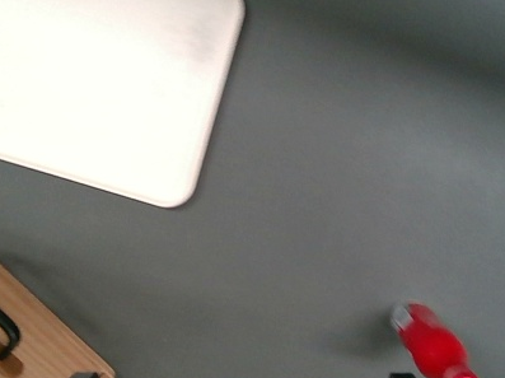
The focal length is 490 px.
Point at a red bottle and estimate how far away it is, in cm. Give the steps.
Pixel: (436, 350)
Opposite edges: (419, 367), (459, 342)
Apparent size = sqrt((459 - 419)**2 + (367 - 342)**2) = 47 px
True size ~ 4.7 cm
Depth = focal length * true size / apparent size = 490 * 4.7 / 47 = 49.0 cm
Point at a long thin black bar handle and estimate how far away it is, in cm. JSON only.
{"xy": [13, 334], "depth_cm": 46.6}
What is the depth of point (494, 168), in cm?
58.1
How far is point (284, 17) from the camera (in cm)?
56.2
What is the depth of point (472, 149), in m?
0.58
